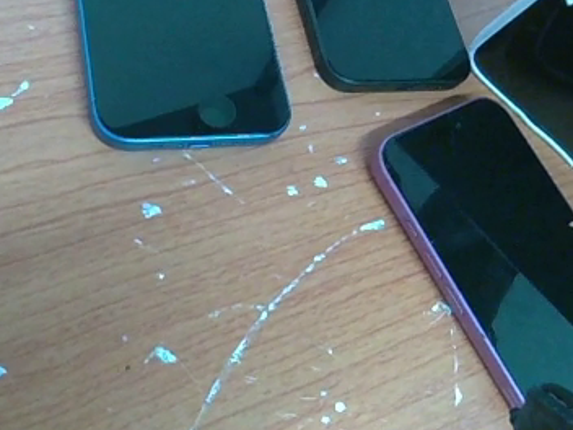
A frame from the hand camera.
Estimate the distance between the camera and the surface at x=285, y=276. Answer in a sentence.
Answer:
The surface at x=285, y=276 sits about 214mm away.
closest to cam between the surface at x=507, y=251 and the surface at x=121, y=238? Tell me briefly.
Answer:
The surface at x=121, y=238.
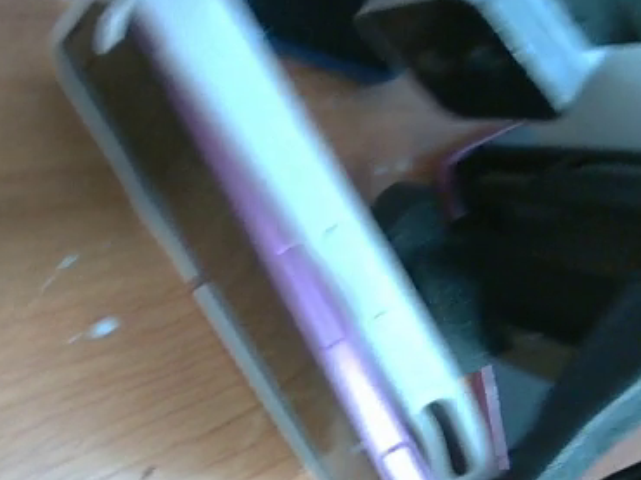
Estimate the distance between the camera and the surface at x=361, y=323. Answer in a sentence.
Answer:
The surface at x=361, y=323 sits about 111mm away.
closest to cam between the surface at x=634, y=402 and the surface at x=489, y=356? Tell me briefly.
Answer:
The surface at x=634, y=402.
